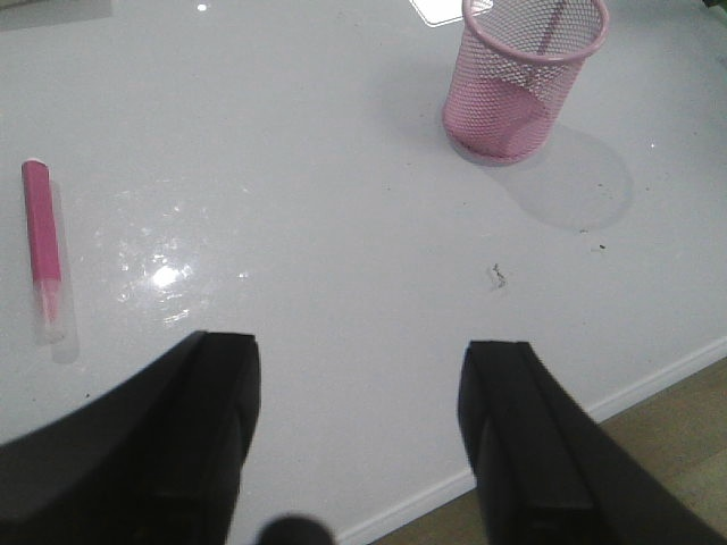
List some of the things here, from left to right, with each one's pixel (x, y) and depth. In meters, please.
1. pink pen: [42, 233], 0.351 m
2. pink mesh pen holder: [518, 61], 0.326 m

